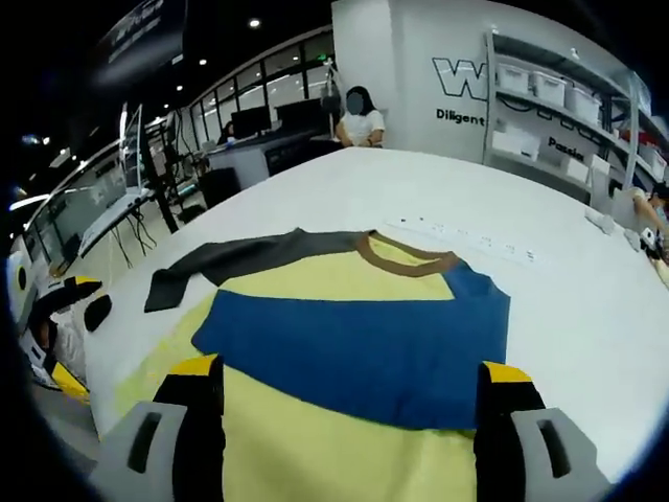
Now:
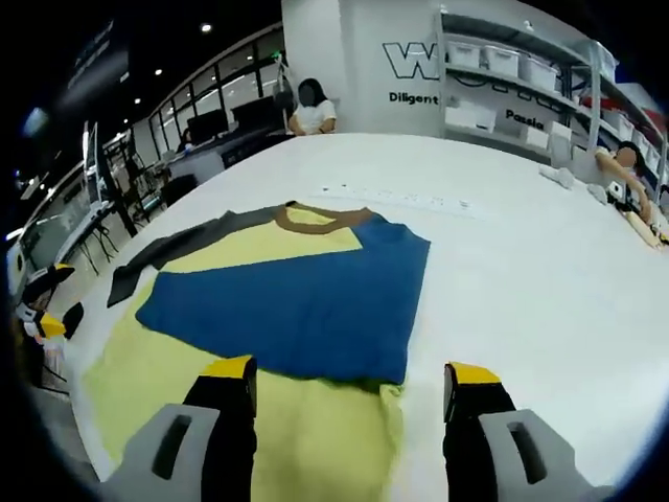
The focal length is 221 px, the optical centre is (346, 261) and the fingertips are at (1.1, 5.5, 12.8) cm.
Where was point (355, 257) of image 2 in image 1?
[449, 309]
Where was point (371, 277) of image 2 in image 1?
[466, 332]
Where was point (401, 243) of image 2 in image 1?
[488, 297]
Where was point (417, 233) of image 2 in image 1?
[499, 287]
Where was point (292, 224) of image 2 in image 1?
[378, 259]
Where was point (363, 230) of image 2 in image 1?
[453, 278]
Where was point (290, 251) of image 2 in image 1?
[380, 292]
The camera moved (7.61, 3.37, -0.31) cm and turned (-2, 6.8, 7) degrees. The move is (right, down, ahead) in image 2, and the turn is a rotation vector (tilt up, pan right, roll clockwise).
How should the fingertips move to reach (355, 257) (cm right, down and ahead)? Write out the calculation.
In image 1: (449, 309)
Lens distortion: too large to triangulate
Estimated depth ≈ 22.2 cm
Right of the camera = (x - centre x) · depth / focal length = (355 - 346) · 22.2 / 221 = 0.9 cm
Down from the camera = (y - centre y) · depth / focal length = (257 - 261) · 22.2 / 221 = -0.4 cm
Offset = (right, down, depth) - fingertips = (0.9, -0.4, 22.2) - (1.1, 5.5, 12.8) = (-0.2, -5.9, 9.4) cm
Between the fingers? no
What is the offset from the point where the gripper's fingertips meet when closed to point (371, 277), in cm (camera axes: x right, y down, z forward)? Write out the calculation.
In image 1: (466, 332)
Lens distortion: too large to triangulate
Estimated depth ≈ 19.9 cm
Right of the camera = (x - centre x) · depth / focal length = (371 - 346) · 19.9 / 221 = 2.3 cm
Down from the camera = (y - centre y) · depth / focal length = (277 - 261) · 19.9 / 221 = 1.4 cm
Offset = (right, down, depth) - fingertips = (2.3, 1.4, 19.9) - (1.1, 5.5, 12.8) = (1.2, -4.1, 7.1) cm
Between the fingers? no
